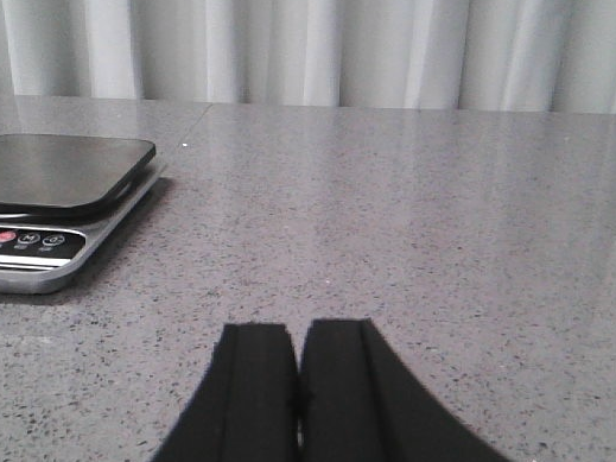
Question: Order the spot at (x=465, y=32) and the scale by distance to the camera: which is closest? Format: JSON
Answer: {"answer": "scale"}

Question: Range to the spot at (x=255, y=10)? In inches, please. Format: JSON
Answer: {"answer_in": 29.1}

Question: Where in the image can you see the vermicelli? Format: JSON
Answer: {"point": null}

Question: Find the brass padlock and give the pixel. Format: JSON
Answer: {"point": null}

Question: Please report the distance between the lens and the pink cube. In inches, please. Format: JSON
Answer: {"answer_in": null}

